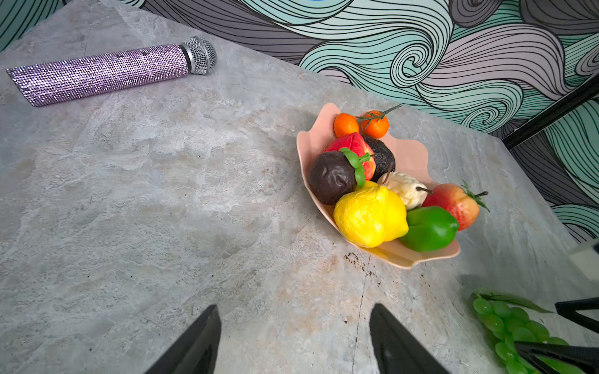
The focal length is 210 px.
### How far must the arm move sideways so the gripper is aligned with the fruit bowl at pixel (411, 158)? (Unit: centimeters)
20 centimeters right

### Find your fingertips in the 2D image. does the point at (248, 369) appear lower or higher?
lower

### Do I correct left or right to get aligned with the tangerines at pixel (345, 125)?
right

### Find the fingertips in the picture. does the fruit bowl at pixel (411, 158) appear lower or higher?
higher

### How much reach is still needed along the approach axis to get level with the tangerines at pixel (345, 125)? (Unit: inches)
10 inches

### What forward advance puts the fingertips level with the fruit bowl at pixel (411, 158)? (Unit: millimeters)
284 millimeters

